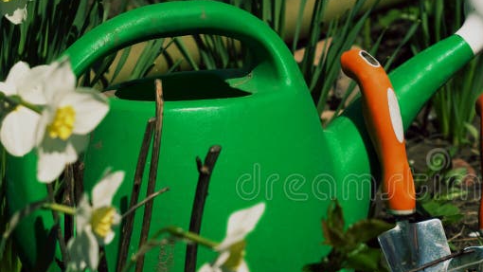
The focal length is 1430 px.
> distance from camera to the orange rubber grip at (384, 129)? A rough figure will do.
about 4 feet
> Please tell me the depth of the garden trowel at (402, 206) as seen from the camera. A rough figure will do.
about 4 feet
